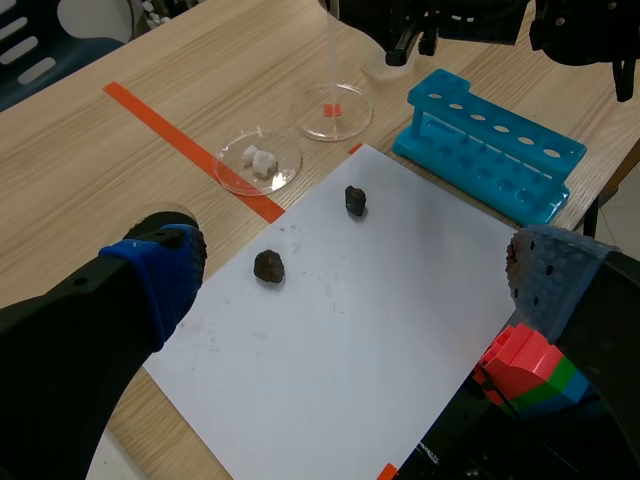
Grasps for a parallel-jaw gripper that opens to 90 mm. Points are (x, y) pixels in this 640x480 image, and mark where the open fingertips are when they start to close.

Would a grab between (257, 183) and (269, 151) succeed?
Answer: Yes

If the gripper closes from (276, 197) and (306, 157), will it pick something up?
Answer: No

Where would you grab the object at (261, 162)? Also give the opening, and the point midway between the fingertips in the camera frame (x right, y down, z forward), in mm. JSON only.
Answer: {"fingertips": [[232, 155], [287, 172]], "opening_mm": 66, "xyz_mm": [-66, -87, 411]}

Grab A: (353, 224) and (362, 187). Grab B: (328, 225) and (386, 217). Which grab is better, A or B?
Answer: A

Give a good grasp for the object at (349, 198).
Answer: [[334, 205], [375, 204]]

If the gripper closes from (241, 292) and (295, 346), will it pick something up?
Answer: No

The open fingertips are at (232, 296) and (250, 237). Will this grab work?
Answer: No

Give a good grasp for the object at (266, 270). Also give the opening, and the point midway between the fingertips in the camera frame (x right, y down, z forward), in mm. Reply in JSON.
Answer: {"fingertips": [[243, 280], [295, 262]], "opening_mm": 47, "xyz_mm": [-46, 21, 340]}

